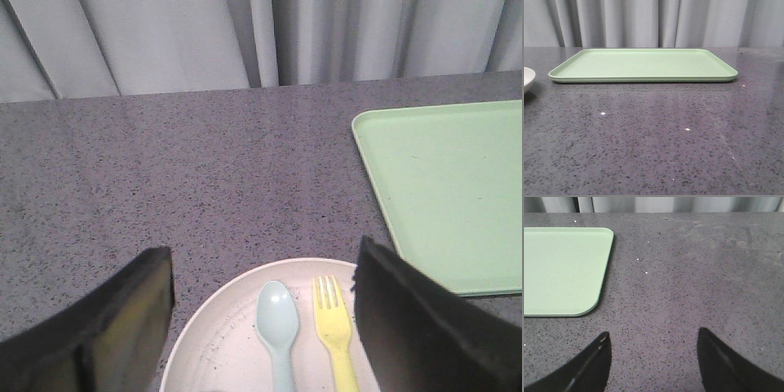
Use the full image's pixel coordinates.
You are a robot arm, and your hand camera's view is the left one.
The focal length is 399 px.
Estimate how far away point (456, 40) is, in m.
0.57
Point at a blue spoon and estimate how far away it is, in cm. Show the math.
Location: (277, 322)
Opposite edges: (259, 336), (296, 336)
Apparent size = 296 - 259 = 37 px
Physical size ≈ 2.7 cm
Depth = focal length · physical size / apparent size = 399 · 2.7 / 37 = 29.1 cm
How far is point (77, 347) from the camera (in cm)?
6.6
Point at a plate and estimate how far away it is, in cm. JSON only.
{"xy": [236, 327], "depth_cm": 31.1}
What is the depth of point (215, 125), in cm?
52.9
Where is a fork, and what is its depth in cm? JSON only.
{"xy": [335, 331], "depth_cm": 29.8}
